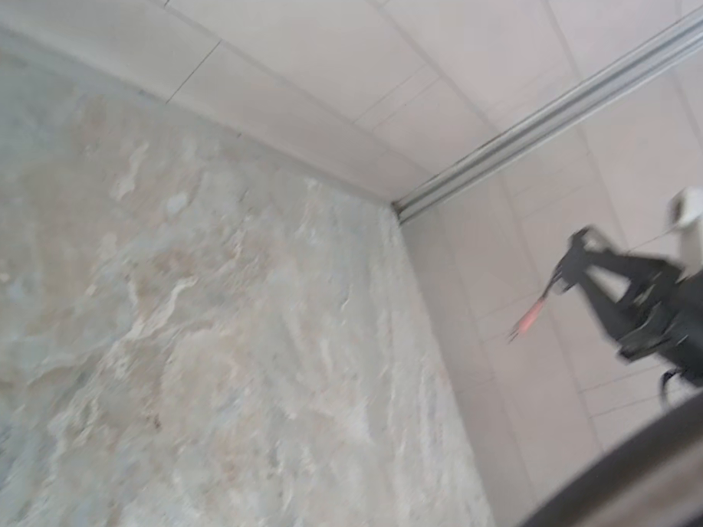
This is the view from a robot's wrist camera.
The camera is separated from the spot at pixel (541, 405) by 77 cm.
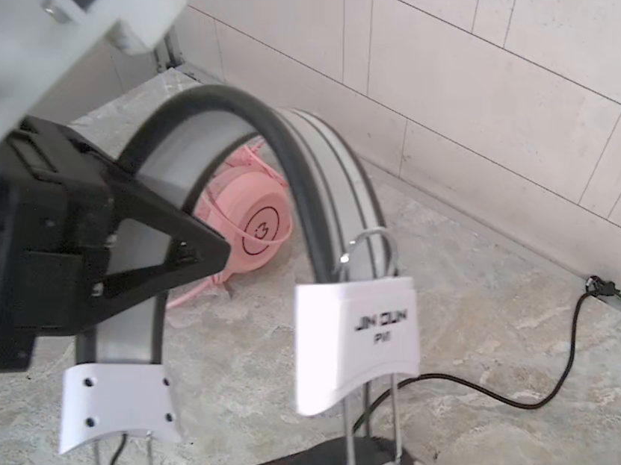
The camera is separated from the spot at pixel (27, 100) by 20 cm.
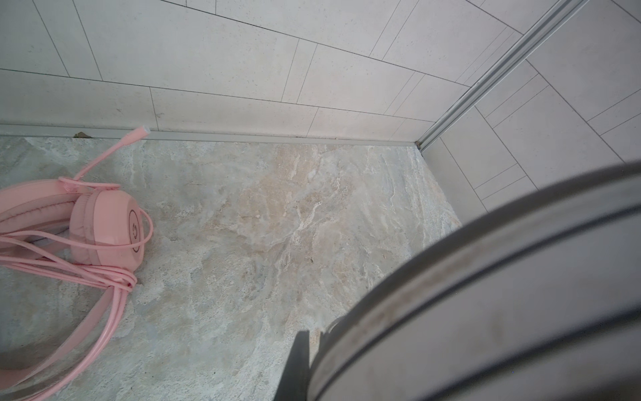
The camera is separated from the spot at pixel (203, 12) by 32 cm.
